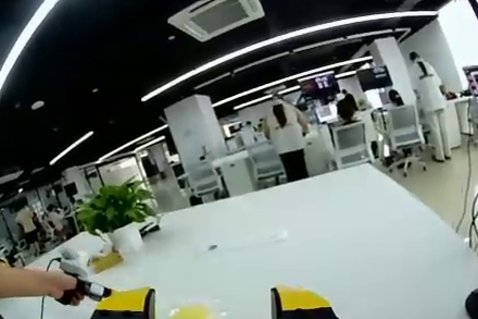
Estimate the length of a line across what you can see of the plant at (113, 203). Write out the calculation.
True span ≈ 18.6 cm
Opposite edges: (107, 185), (121, 227)
Apparent span = √((121 - 107)² + (227 - 185)²) = 44 px
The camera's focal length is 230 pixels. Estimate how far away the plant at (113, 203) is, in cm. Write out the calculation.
Distance = focal length × true span / apparent span = 230 × 18.6 / 44 = 97.2 cm
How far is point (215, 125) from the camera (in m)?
5.951
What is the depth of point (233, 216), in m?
0.996
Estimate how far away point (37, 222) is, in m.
4.464
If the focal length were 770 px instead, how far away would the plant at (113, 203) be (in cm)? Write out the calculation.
Distance = focal length × true span / apparent span = 770 × 18.6 / 44 = 325.5 cm
